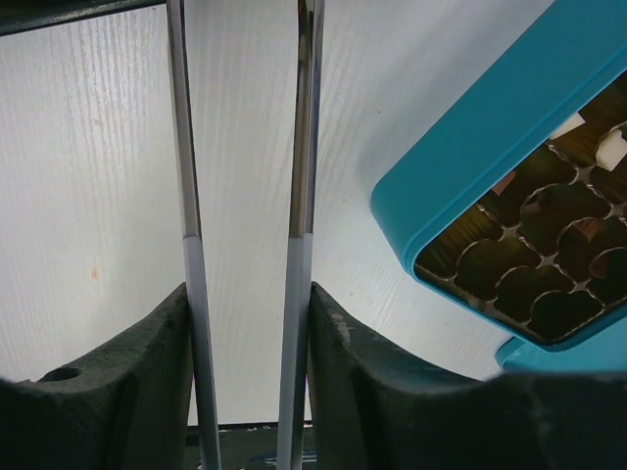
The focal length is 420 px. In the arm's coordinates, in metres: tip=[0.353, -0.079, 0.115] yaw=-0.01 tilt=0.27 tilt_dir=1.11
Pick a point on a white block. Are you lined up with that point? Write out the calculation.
White block: at (613, 149)
Where the gripper would land: (227, 156)
Offset right in the image ≈ 0.198 m
Offset up in the image ≈ 0.010 m
Image right, in the arm's axes = (cos(yaw), sin(yaw)) = (cos(-0.01), sin(-0.01)) = (1.000, -0.010)
Image up, in the arm's axes = (-sin(yaw), cos(yaw)) = (0.010, 1.000)
Move = offset right * image right + offset up * image up = 0.198 * (1.000, -0.010) + 0.010 * (0.010, 1.000) = (0.198, 0.008) m
Goal = tip + move = (0.353, -0.079) + (0.198, 0.008) = (0.551, -0.071) m
Length of the move = sqrt(0.198^2 + 0.008^2) = 0.198 m
Lined up (within 0.02 m)? 0.198 >= 0.02, so no
